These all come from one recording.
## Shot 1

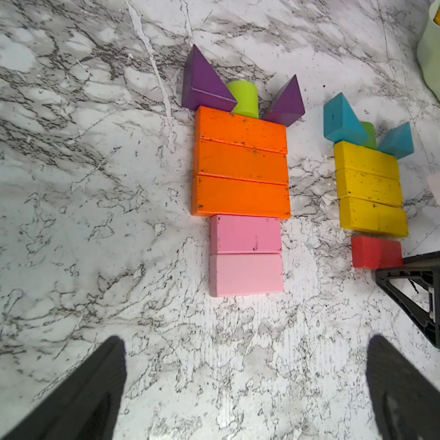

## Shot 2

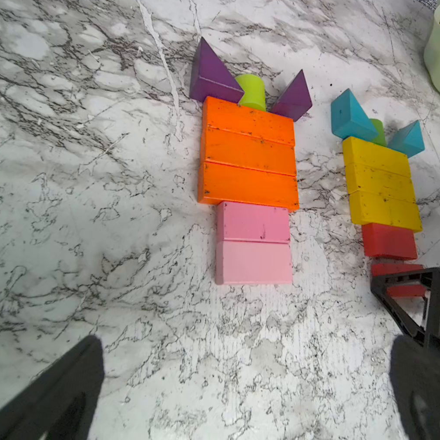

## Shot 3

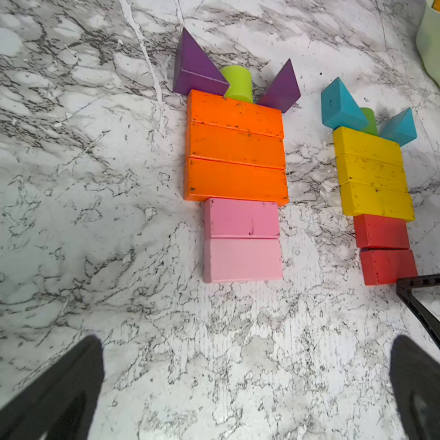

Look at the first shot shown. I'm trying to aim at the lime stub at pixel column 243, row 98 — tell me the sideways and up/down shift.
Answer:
Move 0.4cm right and 3.2cm up to align with the lime stub at pixel column 243, row 98.
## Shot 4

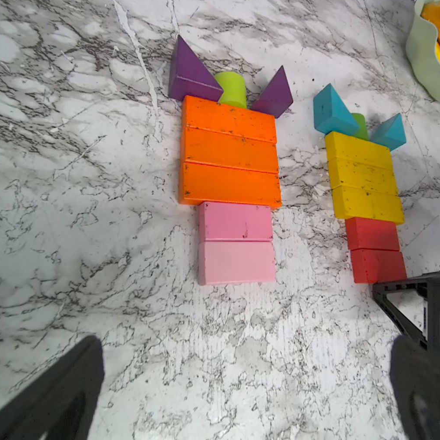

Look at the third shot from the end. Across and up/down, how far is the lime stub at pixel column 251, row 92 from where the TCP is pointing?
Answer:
Approximately 1.1cm right and 3.7cm up.
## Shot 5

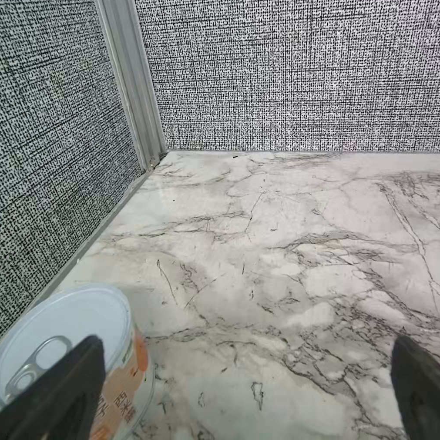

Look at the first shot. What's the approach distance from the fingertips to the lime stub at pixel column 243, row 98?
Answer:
Close to 20.9cm.
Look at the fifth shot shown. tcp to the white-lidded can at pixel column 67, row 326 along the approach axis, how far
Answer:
Estimated 5.9cm.
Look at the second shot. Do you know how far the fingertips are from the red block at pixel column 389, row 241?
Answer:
Approximately 24.4cm.
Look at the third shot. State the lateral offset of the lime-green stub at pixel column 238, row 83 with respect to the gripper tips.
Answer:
0.2cm left or so.
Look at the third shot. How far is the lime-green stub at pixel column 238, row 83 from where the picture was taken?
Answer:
Its depth is about 26.1cm.
